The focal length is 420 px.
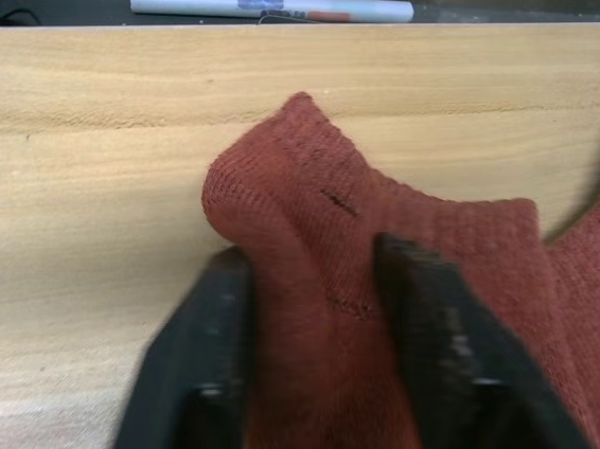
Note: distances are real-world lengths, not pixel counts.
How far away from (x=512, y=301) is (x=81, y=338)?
0.102 m

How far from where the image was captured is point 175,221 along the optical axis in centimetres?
10.7

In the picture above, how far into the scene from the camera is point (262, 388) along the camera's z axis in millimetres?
83

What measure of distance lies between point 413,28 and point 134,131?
98 millimetres

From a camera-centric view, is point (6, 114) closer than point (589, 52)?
Yes

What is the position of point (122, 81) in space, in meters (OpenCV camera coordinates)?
(-0.051, -0.041, 0.116)

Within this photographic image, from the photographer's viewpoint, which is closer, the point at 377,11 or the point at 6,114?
the point at 6,114

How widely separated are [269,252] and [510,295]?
59mm

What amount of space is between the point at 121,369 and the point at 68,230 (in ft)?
0.122

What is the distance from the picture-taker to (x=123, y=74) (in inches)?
4.61

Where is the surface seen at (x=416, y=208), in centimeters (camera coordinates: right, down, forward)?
(3.0, -0.4, 10.9)

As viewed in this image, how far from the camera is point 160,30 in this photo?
0.122 meters

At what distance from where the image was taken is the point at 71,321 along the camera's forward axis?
0.097m

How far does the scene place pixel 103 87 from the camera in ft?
0.378

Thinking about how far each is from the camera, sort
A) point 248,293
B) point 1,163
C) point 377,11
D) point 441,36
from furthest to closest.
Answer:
point 377,11 > point 441,36 > point 1,163 > point 248,293

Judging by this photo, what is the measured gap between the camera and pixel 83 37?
4.61 inches

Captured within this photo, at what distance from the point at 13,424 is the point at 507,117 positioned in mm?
161

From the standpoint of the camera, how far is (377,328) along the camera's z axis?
93mm

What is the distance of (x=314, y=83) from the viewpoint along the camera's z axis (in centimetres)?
12.7

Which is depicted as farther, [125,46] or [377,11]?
[377,11]

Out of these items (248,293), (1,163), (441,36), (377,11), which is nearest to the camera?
(248,293)

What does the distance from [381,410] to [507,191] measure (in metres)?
0.081

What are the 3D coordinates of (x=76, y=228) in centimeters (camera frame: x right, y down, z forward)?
(-5.7, 0.1, 10.4)
